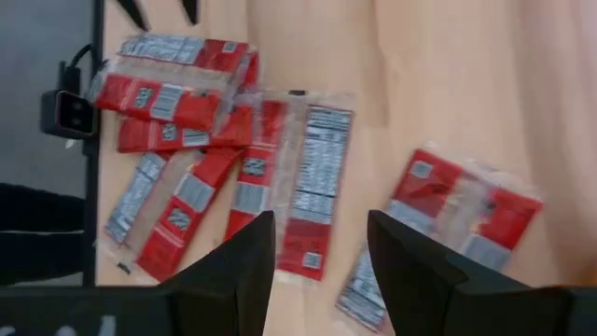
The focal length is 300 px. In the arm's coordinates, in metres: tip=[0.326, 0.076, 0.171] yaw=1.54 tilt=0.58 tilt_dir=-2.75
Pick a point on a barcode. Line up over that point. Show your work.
Barcode: at (162, 111)
Spot straight below the gripper: (357, 222)
Offset right in the picture: about -0.185 m
Offset up in the picture: about 0.109 m
Picture right, in the arm's axes = (cos(yaw), sin(yaw)) = (cos(1.54), sin(1.54)) = (0.031, 1.000)
Picture up, in the arm's axes = (-sin(yaw), cos(yaw)) = (-1.000, 0.031)
Move = offset right * picture right + offset up * picture up = -0.185 * (0.031, 1.000) + 0.109 * (-1.000, 0.031) = (-0.115, -0.182) m
Target = tip + move = (0.326, 0.076) + (-0.115, -0.182) = (0.211, -0.106) m
Distance to move = sqrt((-0.115)^2 + (-0.182)^2) = 0.215 m
Lined up to begin with (within 0.02 m)? 0.215 >= 0.02, so no
